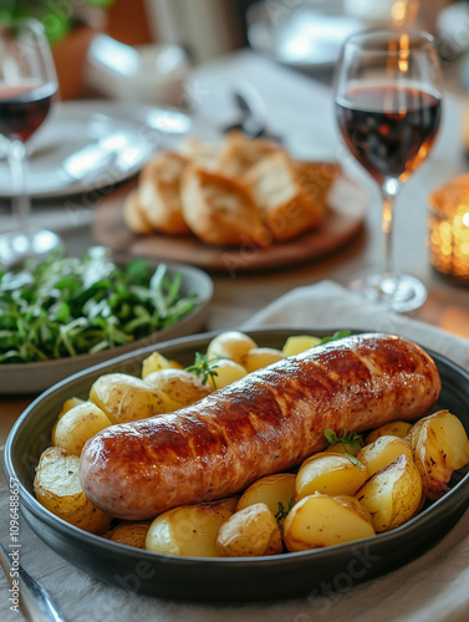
What's the biggest dimension of the browned sausage casing at [256, 426]? Reply in plain English.
=> It measures roughly 20.8cm.
Range to the parsley garnish at [204, 367]? Reply in plain English.
=> 75.8cm from the camera.
Find the true width of the parsley garnish at [204, 367]. Reply in plain English.
=> Looks like 1.7cm.
For my lab report, what is the width of the red wine glass at [390, 133]? Reply in plain English.
=> About 7.2cm across.
How wide must the gripper open to fit around the browned sausage casing at [256, 426]? Reply in plain English.
=> It's about 5.4cm across.
How long is the red wine glass at [390, 133] at its longest point? Reply in plain English.
=> close to 21.4cm
Work out whether the roasted potato at [325, 523] or the crusty bread loaf at [283, 197] is the more distant one. Reply in plain English.
=> Probably the crusty bread loaf.
